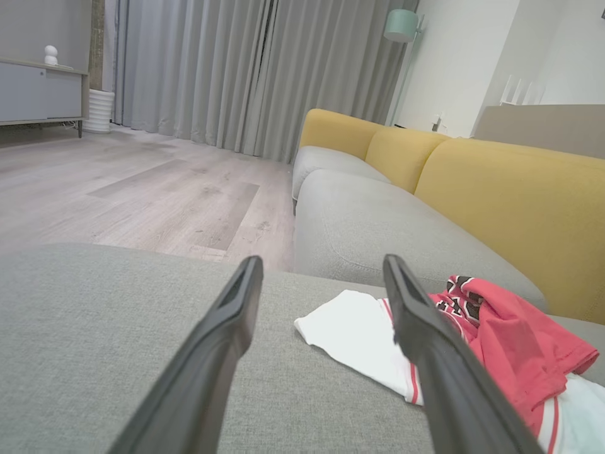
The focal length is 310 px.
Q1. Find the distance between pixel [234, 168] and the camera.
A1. Its depth is about 279.1 centimetres.

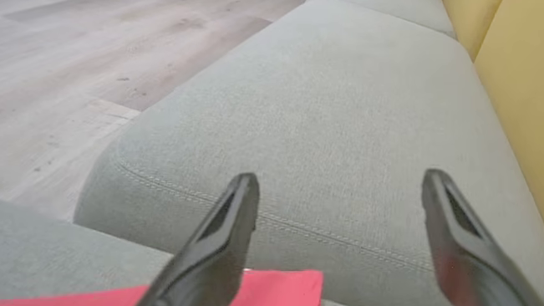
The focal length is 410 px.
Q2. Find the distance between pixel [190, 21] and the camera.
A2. Its depth is about 192.5 centimetres.

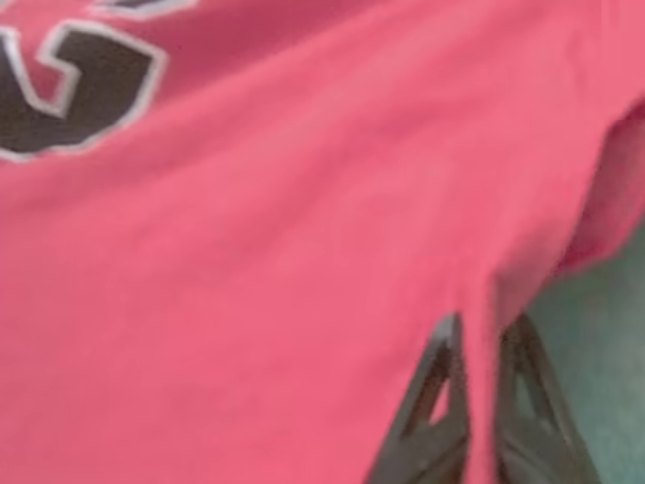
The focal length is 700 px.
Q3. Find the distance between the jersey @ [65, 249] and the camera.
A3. Its depth is about 17.1 centimetres.

